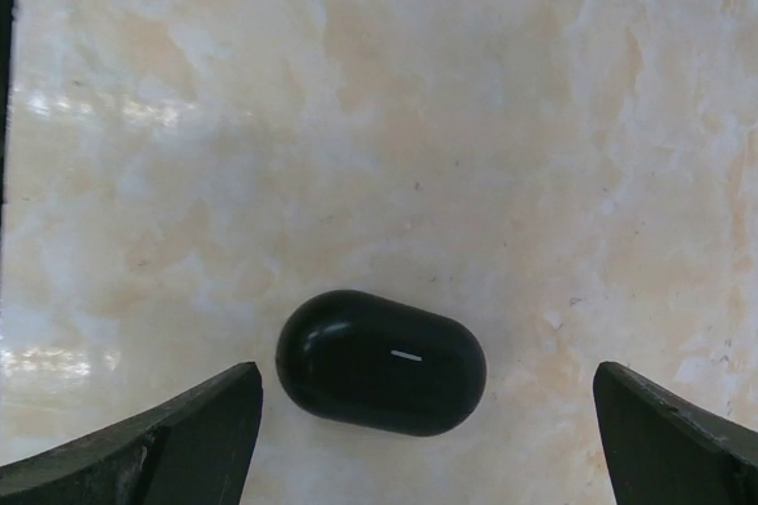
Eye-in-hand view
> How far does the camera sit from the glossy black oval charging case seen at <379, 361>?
Roughly 6.4 inches.
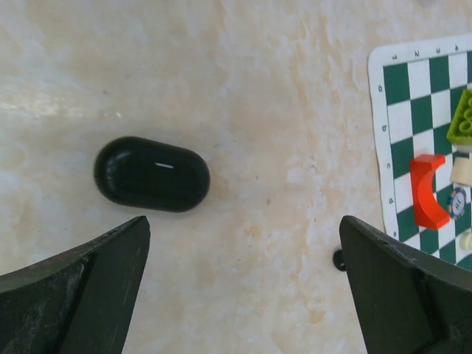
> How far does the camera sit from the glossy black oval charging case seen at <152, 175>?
Roughly 7.0 inches.
